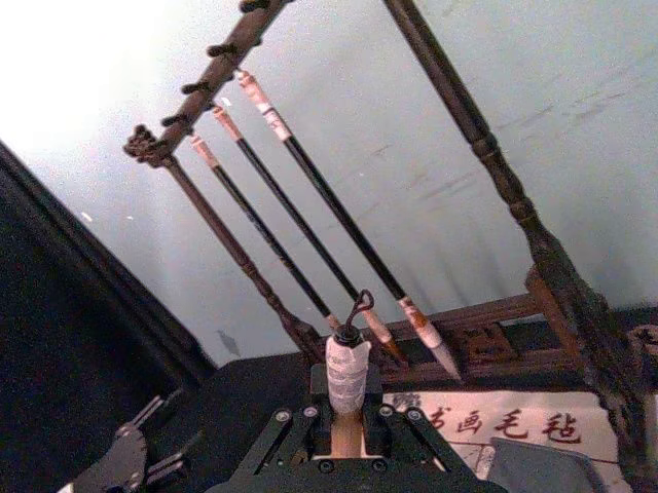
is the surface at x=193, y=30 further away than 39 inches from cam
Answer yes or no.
No.
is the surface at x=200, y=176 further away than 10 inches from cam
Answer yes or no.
Yes.
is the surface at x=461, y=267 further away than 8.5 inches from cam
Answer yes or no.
Yes.
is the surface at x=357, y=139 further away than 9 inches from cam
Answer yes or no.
Yes.
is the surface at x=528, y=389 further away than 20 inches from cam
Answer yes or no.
No.
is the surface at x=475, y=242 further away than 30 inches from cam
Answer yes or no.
No.
